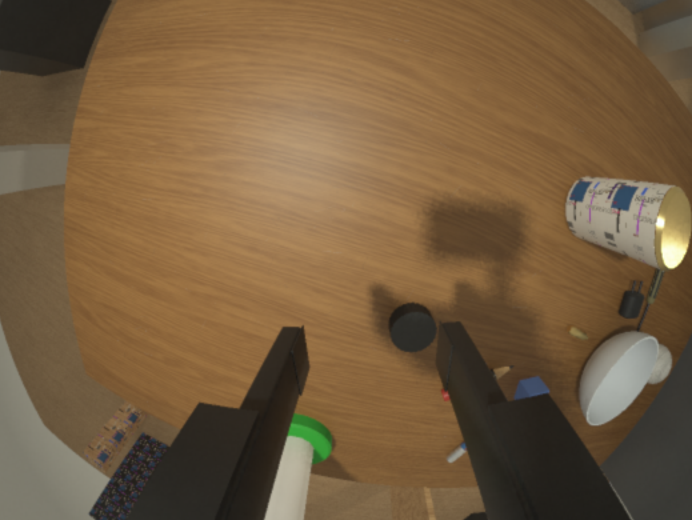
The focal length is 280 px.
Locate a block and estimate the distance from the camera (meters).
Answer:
(531, 388), 0.260 meters

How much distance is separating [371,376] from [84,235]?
39.6 cm

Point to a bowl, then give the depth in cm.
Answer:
(619, 379), 25.5 cm

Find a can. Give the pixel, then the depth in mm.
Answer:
(631, 219), 132 mm

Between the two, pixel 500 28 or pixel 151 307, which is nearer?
pixel 500 28

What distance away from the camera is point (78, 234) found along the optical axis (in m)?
0.26

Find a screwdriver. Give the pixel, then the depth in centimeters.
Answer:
(652,292), 22.7 centimeters

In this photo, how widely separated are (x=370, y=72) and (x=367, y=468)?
475 millimetres

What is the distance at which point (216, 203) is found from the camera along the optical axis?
0.24m

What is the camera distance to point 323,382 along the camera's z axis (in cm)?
28.6

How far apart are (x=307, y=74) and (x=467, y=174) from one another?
162 mm

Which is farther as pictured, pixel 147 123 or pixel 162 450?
pixel 162 450

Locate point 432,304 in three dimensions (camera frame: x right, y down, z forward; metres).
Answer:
(0.081, 0.042, 0.255)

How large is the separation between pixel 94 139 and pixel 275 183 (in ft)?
0.83

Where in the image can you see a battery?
[456, 452]

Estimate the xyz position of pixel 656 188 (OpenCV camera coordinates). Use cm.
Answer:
(22.4, -5.4, 11.1)

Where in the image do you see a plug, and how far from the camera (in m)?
[576, 332], 0.245 m

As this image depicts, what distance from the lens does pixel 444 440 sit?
0.31 meters

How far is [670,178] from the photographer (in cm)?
19.1

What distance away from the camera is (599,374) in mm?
217

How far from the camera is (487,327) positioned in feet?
0.85

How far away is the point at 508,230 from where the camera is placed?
23.2 centimetres

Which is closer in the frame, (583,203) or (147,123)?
(583,203)
